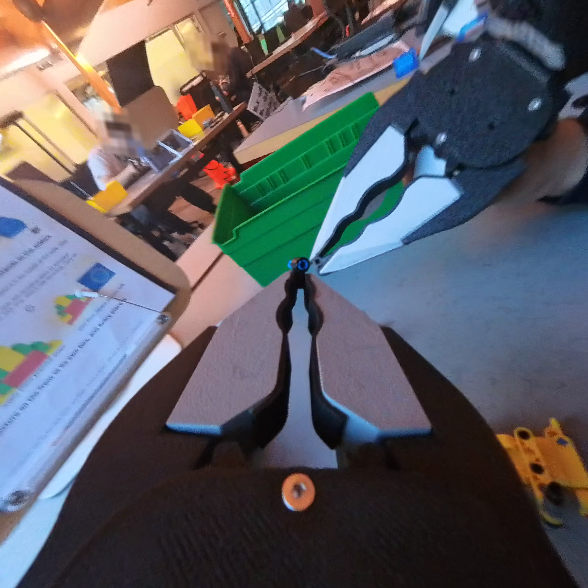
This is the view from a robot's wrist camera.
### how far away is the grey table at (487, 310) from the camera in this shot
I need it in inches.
8.7in

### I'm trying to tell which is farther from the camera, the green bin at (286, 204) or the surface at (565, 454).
The green bin at (286, 204)

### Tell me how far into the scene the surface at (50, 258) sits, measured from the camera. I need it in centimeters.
31.4cm

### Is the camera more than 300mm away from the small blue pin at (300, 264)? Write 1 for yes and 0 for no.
0

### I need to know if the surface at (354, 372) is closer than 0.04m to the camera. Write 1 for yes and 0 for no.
0

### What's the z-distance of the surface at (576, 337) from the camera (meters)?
0.179m

